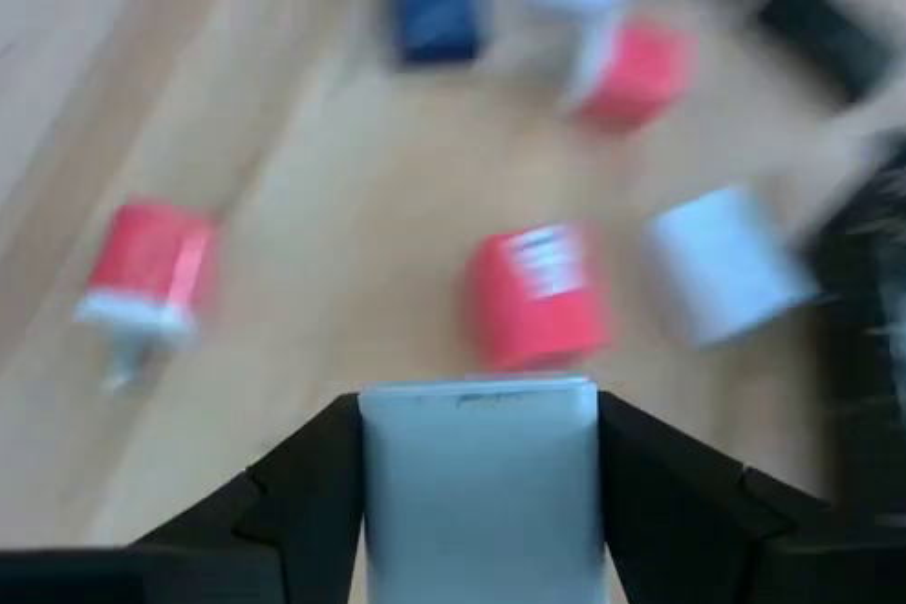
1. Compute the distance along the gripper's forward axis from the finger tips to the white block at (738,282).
approximately 9.4 centimeters
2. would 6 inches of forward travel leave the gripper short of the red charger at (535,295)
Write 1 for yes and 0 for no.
0
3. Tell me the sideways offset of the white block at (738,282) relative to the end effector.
right by 9.0 centimeters
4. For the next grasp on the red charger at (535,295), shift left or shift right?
right
